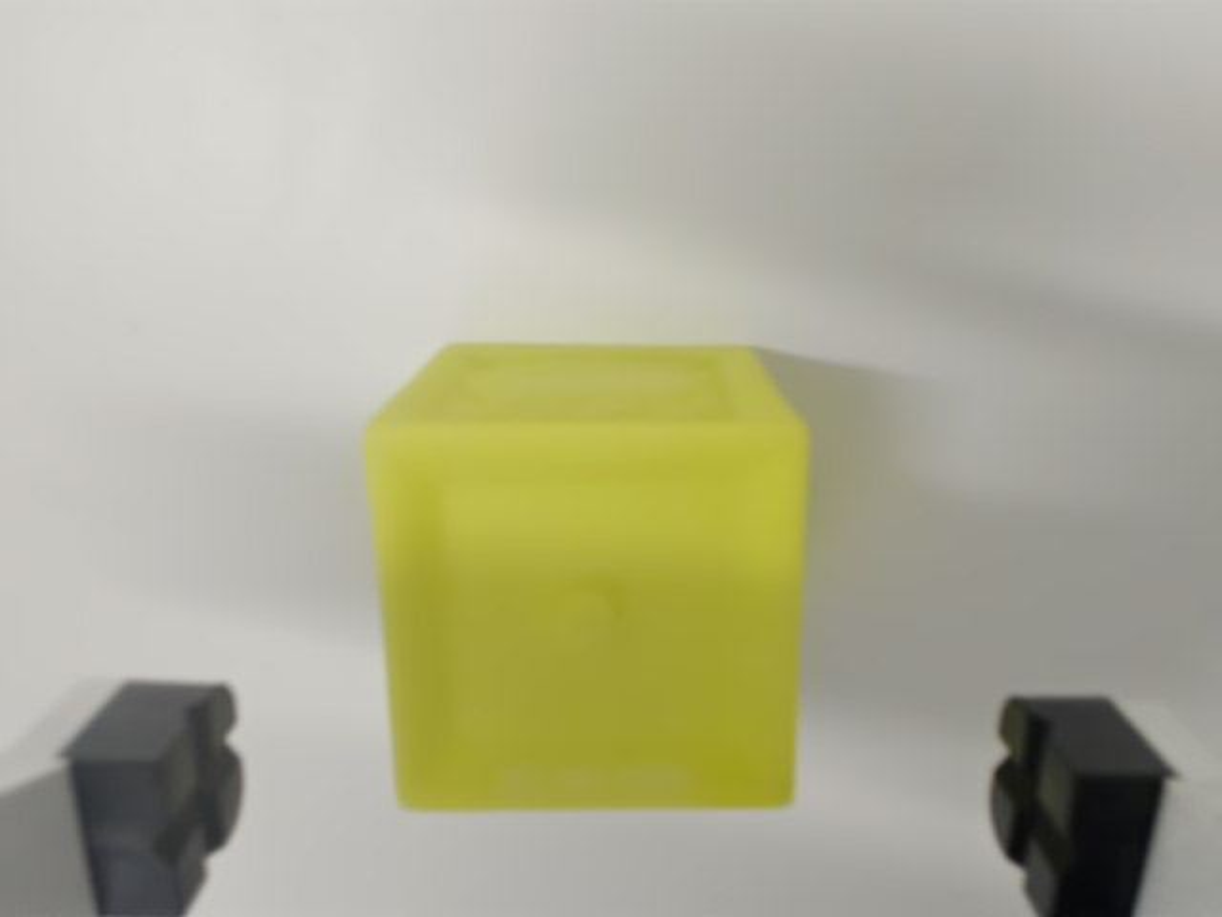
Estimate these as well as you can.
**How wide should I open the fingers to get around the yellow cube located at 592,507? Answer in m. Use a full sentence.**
To grasp the yellow cube located at 592,507, the gripper must open about 0.055 metres.

